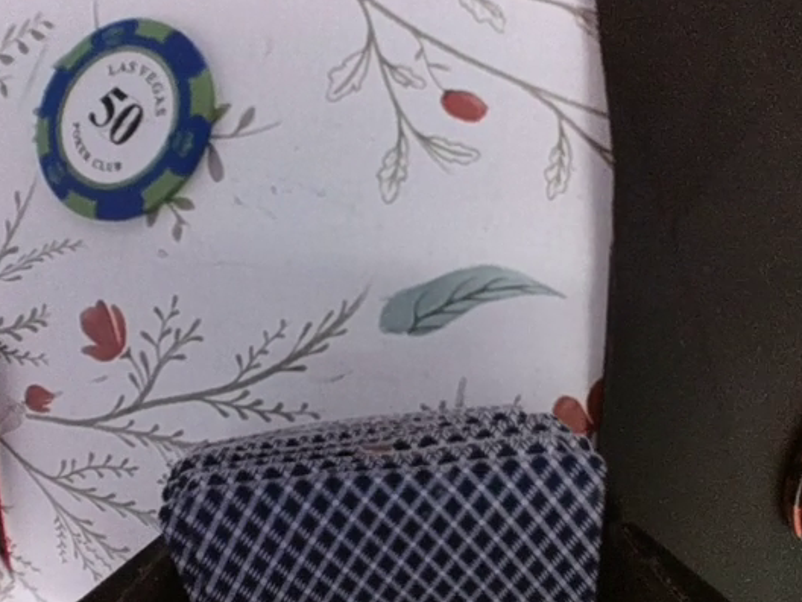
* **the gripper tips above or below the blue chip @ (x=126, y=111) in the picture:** below
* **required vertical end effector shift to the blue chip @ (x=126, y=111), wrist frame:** up by 8.2 centimeters
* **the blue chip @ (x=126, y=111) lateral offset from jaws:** left by 5.2 centimeters
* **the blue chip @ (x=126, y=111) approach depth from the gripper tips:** 2.8 centimeters
